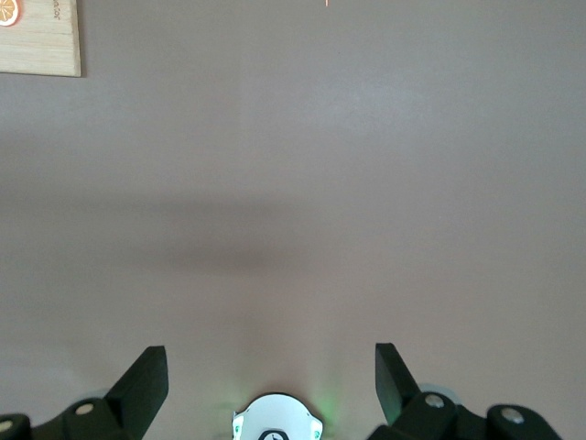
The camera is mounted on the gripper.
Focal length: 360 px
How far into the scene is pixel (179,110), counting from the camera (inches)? Looks like 24 in.
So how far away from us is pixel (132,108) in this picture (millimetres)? Roughly 624 mm.
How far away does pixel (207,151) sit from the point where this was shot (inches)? About 25 in.
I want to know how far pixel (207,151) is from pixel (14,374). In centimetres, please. approx 65 cm
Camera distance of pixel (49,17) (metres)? Close to 0.59 m.
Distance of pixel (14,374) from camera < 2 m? yes
